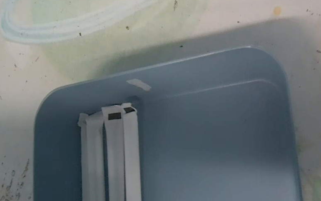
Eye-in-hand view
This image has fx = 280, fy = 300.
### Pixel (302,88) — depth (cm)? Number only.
17.6

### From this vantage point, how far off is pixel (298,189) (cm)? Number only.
16.7

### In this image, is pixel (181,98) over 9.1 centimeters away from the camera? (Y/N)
Y

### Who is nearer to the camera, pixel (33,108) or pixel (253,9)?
pixel (253,9)

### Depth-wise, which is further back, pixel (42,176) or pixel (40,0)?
pixel (40,0)

